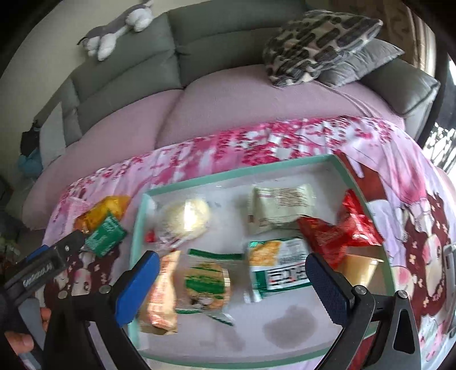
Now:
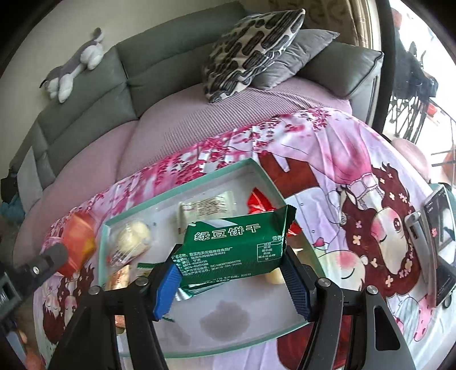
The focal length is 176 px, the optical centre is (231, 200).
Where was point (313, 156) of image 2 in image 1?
[382, 167]
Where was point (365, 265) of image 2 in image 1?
[414, 284]
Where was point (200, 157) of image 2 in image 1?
[270, 139]
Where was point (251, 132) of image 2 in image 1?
[323, 127]
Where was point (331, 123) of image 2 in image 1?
[395, 139]
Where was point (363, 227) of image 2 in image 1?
[417, 248]
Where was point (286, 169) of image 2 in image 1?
[361, 175]
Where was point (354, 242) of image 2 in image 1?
[410, 260]
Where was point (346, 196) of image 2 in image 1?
[408, 216]
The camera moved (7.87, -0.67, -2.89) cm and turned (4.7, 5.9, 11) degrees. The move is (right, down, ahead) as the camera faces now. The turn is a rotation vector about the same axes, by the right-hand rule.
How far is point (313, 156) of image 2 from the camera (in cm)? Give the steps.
In image 1: (382, 167)
Lens distortion: too large to triangulate
Depth by eye ≈ 26.9 cm
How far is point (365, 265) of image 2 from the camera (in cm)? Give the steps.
In image 1: (414, 284)
Lens distortion: too large to triangulate
Depth by eye ≈ 15.0 cm
